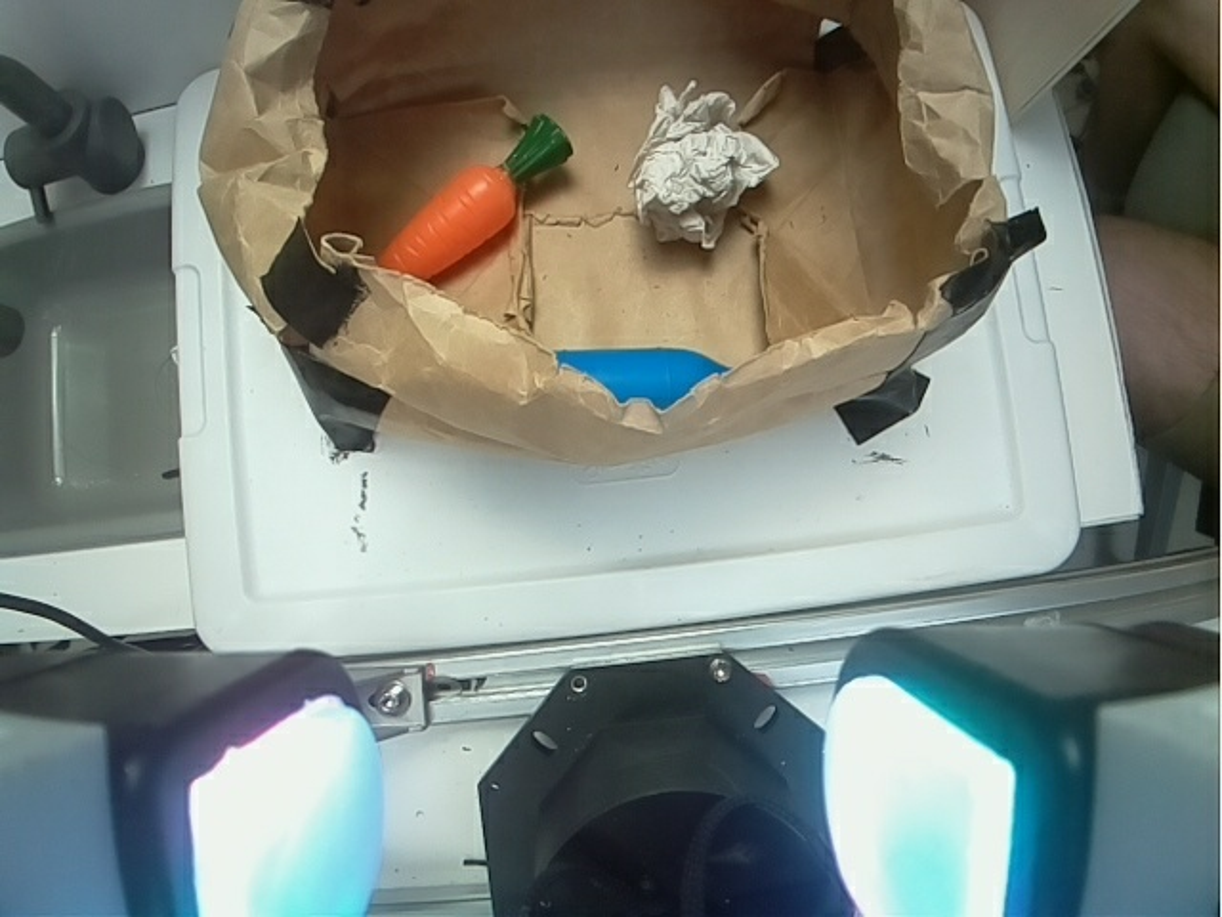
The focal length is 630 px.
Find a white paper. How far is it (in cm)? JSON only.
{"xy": [697, 163], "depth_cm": 25.3}
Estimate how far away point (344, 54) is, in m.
0.27
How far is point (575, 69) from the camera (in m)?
0.30
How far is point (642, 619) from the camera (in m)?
0.28
